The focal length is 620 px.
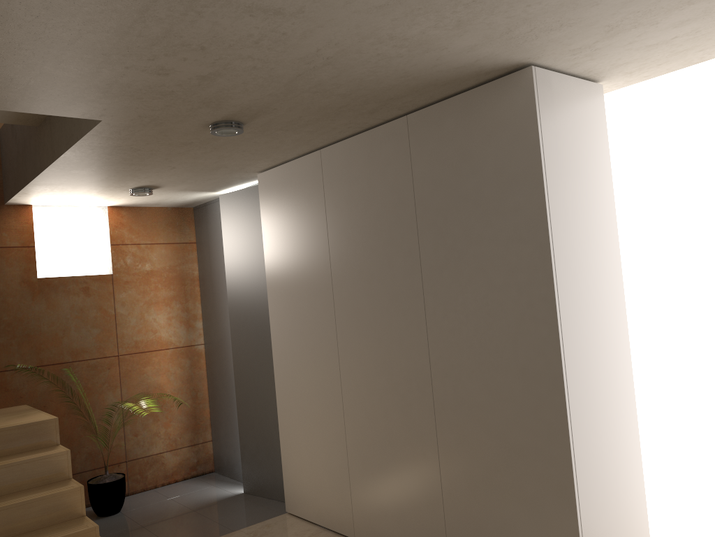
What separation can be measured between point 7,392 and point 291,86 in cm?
367

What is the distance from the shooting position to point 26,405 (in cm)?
488

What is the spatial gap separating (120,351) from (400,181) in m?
3.29

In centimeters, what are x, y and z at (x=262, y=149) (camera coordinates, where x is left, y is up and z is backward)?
(60, 75, -388)

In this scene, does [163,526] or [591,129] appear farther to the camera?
[163,526]

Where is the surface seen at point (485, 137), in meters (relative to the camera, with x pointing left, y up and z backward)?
(-0.61, 0.62, -2.95)

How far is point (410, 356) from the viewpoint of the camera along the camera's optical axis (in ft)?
11.2

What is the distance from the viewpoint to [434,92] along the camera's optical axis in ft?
9.99

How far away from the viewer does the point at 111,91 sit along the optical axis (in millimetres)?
2624

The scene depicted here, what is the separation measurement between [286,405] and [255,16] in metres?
2.99

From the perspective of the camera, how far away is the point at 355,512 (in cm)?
387

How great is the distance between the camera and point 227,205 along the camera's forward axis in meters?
5.17

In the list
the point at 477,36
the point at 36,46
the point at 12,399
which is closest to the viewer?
the point at 36,46

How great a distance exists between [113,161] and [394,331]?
2.04m

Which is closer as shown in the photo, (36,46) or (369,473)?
(36,46)

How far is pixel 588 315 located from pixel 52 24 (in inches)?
95.7

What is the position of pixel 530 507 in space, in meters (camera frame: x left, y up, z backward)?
(-0.80, -1.10, -2.85)

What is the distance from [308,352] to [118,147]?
1.75 metres

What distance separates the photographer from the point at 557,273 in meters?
2.72

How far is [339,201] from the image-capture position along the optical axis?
384 cm

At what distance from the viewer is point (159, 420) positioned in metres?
5.58

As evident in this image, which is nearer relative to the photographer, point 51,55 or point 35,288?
point 51,55

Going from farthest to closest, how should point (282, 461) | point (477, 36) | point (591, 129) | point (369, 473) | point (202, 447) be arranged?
point (202, 447) → point (282, 461) → point (369, 473) → point (591, 129) → point (477, 36)
